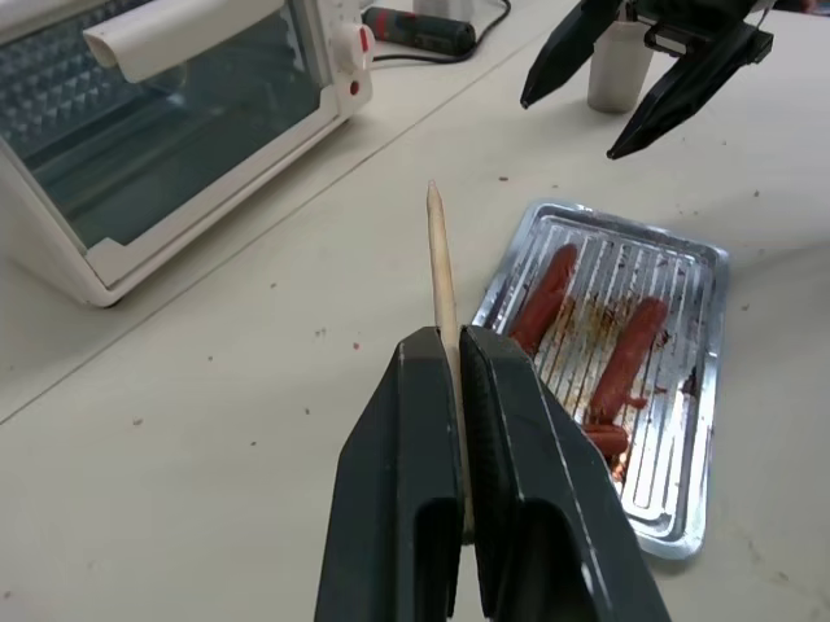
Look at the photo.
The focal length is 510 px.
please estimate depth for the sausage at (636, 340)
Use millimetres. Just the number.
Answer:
291
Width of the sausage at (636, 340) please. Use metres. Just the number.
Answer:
0.017
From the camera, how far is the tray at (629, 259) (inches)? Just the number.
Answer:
13.8
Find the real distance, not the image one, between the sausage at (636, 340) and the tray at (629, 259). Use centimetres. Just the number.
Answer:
8.2
